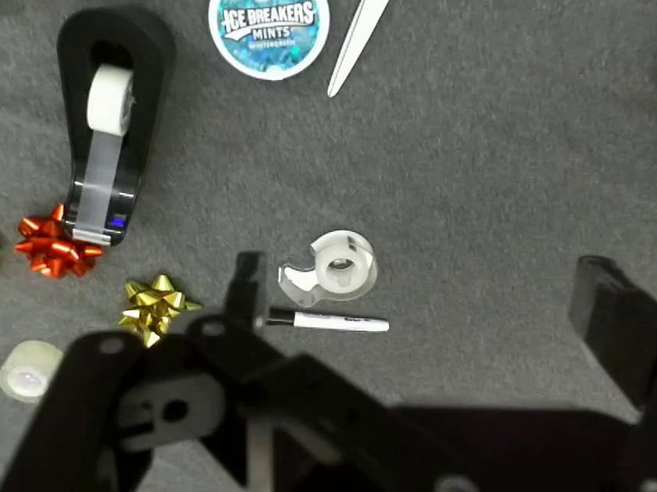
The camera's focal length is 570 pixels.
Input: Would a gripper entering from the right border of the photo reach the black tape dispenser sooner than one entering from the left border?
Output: No.
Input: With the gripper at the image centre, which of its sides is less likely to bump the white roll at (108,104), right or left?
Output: Right.
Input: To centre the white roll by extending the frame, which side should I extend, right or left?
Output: Left.
